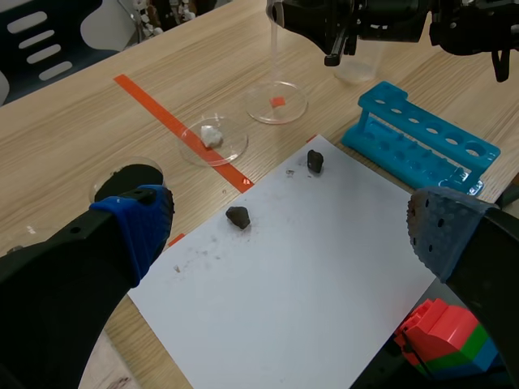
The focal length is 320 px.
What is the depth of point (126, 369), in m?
0.267
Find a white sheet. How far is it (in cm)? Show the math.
Pixel: (309, 267)
Edge pixels: (234, 202), (361, 370)
Apparent size = √((361 − 234)² + (370 − 202)²) = 211 px
True size ≈ 21.1 cm
Depth = focal length × true size ÷ apparent size = 320 × 21.1 ÷ 211 = 32.0 cm
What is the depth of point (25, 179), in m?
0.402
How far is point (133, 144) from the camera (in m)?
0.432
